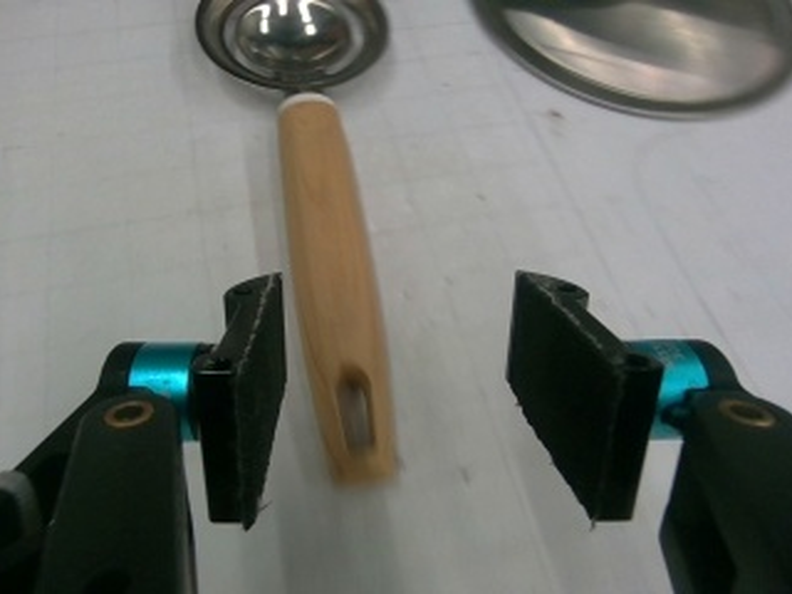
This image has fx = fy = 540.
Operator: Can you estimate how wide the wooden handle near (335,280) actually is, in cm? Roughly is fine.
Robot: approximately 2 cm
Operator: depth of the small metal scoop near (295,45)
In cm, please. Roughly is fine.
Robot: approximately 21 cm
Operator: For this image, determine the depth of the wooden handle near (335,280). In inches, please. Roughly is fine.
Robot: approximately 6 in
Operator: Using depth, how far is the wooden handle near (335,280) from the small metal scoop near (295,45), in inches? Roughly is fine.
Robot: approximately 5 in
